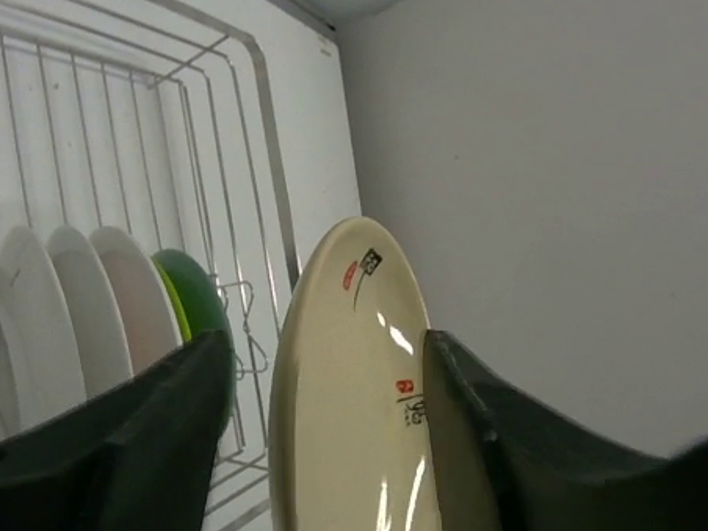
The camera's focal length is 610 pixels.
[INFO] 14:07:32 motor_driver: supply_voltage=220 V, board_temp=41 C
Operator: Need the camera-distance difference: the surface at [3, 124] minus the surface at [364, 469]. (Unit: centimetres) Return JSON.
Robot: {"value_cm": 23.1}
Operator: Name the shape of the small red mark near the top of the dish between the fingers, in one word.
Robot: Oval
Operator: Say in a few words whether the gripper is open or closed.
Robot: Partly open, around a plate
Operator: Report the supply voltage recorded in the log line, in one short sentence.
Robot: The supply voltage was 220 V.
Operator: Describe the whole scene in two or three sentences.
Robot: Two dark gripper fingers are on either side of a cream dish decorated with small red and black markings. To the left, a metal wire rack holds several white dishes and some green ones standing on edge. Plain pale walls fill the background.
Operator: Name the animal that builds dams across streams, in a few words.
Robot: The beaver
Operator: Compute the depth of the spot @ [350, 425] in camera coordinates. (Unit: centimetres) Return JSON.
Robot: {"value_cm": 19.9}
